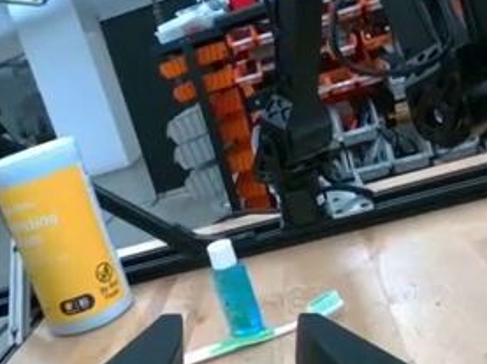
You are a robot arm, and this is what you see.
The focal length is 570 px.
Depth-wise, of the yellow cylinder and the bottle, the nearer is the bottle.
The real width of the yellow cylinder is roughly 0.099 m.
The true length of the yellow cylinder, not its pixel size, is 0.212 m.
